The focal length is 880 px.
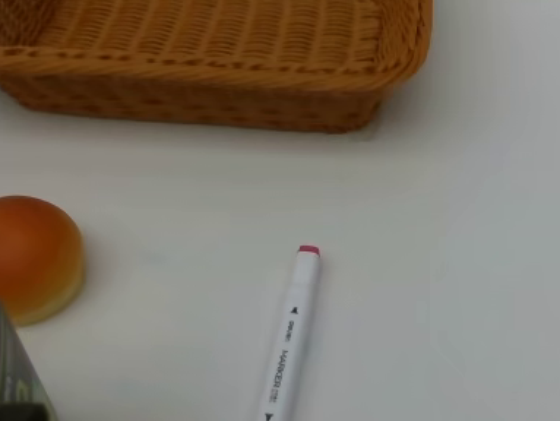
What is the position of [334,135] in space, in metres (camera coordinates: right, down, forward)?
(0.034, -0.048, 0.556)

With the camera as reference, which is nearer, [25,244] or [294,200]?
[25,244]

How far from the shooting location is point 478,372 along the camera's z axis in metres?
0.432

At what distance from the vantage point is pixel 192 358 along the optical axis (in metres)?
0.448

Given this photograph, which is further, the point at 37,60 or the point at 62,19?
the point at 62,19

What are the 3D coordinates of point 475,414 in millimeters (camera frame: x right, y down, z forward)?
(93, 97, 417)

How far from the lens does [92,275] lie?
489mm

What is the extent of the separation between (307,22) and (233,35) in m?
0.055

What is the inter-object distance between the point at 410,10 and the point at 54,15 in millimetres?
269

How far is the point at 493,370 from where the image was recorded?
1.419 feet

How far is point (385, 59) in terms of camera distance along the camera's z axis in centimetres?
57.1

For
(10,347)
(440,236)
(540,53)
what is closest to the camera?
(10,347)

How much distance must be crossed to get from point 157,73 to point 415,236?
0.561 ft

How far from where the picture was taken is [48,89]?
54.3 centimetres

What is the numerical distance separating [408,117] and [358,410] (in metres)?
0.214

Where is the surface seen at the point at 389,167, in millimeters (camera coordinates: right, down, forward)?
(67, -26, 533)

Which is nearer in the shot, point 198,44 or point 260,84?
point 260,84

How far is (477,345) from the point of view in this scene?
44.3 centimetres

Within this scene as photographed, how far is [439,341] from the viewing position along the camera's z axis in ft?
1.464

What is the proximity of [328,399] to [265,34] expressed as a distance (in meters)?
0.297

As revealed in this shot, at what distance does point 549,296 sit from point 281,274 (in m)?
0.143

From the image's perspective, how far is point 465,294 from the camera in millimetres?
465

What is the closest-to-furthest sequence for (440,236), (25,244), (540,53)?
(25,244), (440,236), (540,53)
